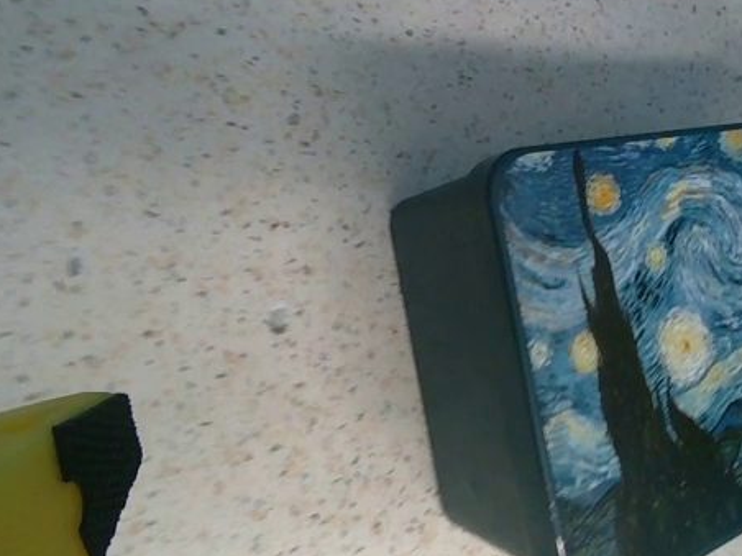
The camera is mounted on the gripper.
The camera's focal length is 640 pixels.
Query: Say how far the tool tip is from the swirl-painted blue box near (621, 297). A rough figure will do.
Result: 11 centimeters
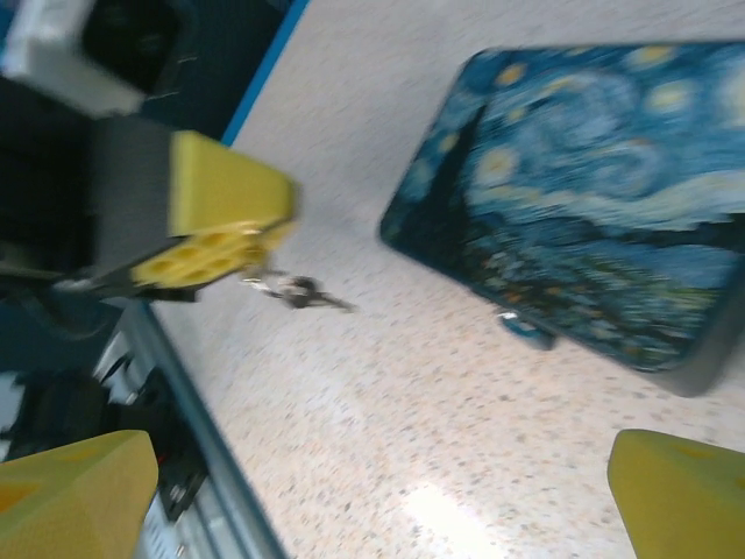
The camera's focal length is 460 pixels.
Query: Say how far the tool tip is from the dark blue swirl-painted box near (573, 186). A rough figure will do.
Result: 15 centimeters
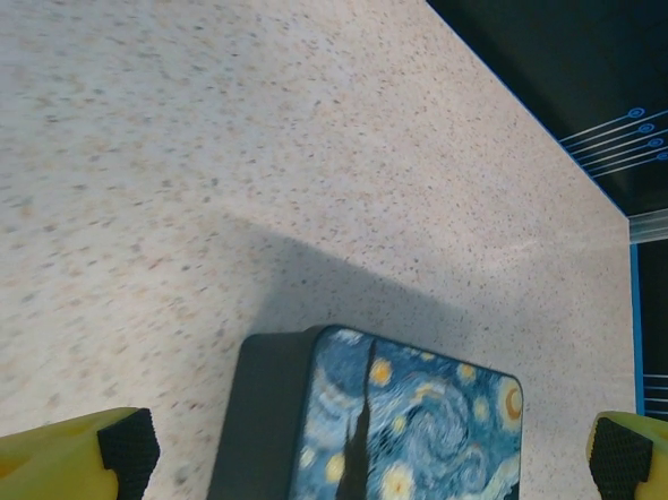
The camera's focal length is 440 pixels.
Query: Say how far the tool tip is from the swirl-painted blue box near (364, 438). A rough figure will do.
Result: 11 centimeters
